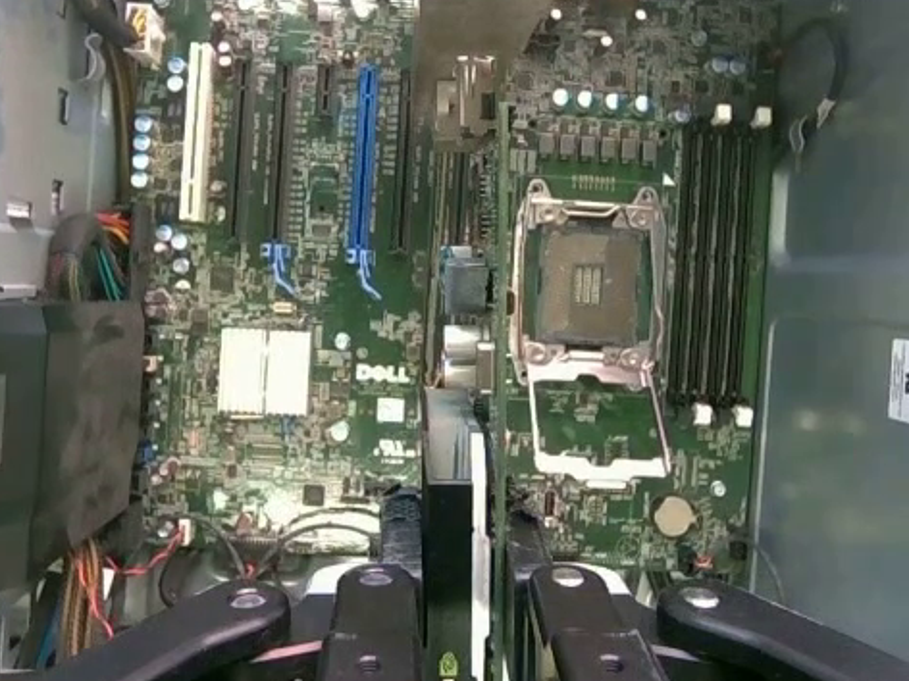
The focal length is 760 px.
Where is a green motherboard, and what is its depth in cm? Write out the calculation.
Location: (307, 378)
Edges: (156, 242), (762, 274)
Span in the image = sqrt((762 - 156)^2 + (274 - 242)^2) = 607 px
Actual span: about 30.3 cm
Depth = focal length * actual span / span in the image = 760 * 30.3 / 607 = 37.9 cm
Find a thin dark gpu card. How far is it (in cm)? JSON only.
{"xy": [455, 587], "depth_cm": 12.9}
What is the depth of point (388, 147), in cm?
37.8
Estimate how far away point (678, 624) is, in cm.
9.4
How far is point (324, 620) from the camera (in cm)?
10.1
